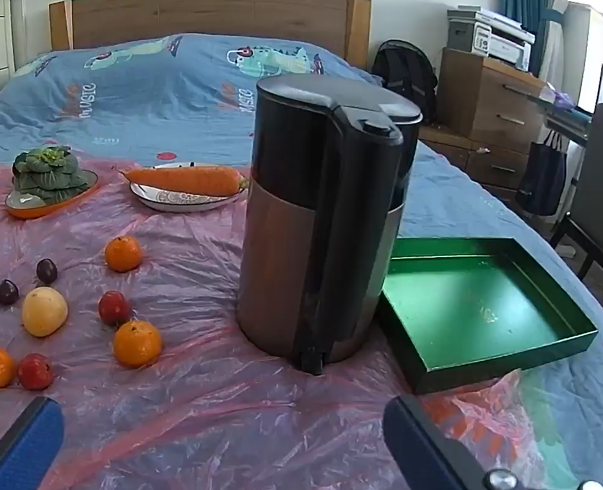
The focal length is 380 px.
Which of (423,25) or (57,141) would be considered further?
(423,25)

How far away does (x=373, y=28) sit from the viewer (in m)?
1.704

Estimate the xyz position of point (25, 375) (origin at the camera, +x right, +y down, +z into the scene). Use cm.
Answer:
(-23.4, 10.9, 25.0)

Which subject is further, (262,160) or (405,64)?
(405,64)

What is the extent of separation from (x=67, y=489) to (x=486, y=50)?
6.924 ft

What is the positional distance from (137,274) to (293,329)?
0.639 feet

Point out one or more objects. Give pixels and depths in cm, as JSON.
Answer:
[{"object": "empty green tray", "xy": [481, 306], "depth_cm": 44.1}, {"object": "pear", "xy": [43, 311], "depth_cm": 30.7}]

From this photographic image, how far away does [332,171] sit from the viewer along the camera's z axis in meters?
0.243

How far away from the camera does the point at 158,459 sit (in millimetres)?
227

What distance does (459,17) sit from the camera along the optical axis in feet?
5.277

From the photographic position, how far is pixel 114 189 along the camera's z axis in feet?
1.833

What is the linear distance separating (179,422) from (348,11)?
1.876 m

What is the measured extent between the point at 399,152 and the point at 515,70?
1.857m

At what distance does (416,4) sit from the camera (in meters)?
1.660

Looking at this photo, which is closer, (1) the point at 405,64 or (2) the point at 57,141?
(2) the point at 57,141

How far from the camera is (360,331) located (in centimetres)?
34.8

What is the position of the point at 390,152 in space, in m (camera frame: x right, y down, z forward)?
(0.047, -0.047, 0.188)

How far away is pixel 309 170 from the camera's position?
0.256m
